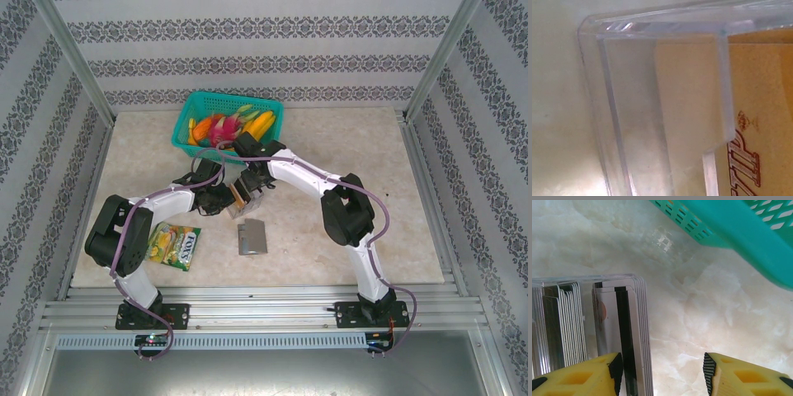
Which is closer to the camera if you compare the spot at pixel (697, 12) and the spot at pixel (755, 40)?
the spot at pixel (755, 40)
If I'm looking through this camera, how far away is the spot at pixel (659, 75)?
10.4 cm
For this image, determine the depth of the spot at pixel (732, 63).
8.9 cm
